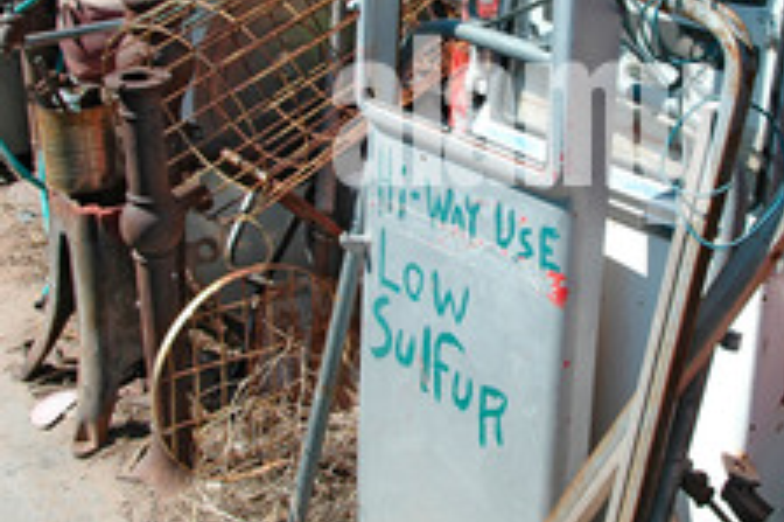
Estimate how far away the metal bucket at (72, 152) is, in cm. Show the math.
Endpoints: (82, 106), (82, 202)
True size ≈ 27.9 cm
Size in the image = 202 - 106 = 96 px
Focal length ≈ 1450 px
Distance from the camera = focal length × true size / size in the image = 1450 × 27.9 / 96 = 421.4 cm
